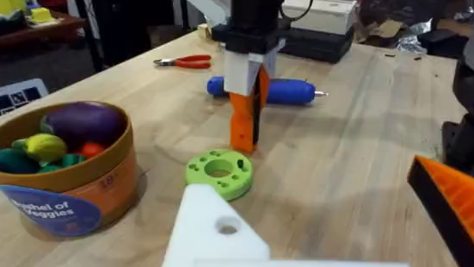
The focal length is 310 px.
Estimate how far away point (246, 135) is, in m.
0.458
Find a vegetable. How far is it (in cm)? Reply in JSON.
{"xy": [84, 121], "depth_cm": 35.2}
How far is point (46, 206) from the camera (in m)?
0.295
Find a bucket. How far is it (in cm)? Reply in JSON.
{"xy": [73, 198], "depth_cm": 29.9}
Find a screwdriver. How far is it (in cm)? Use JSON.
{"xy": [291, 91], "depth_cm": 57.2}
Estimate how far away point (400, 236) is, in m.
0.357
